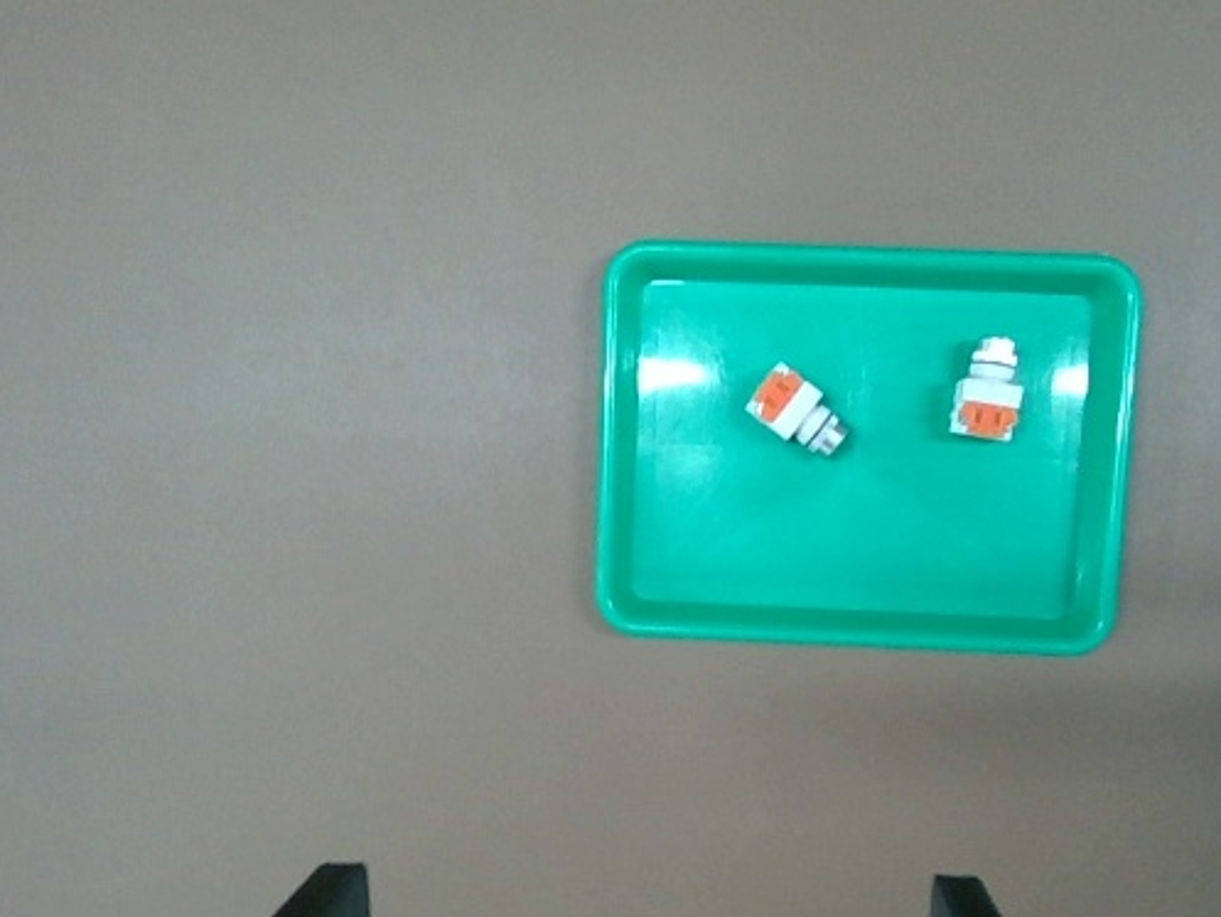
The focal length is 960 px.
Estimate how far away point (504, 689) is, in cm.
66.4
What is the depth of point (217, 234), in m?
0.632
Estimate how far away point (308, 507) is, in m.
0.653
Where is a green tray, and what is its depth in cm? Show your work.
Location: (924, 537)
Endpoints: (603, 438), (1126, 456)
Size in the image = √((1126 - 603)² + (456 - 438)²) = 523 px
True size ≈ 33.2 cm
Distance = focal length × true size / size in the image = 960 × 33.2 / 523 = 60.9 cm
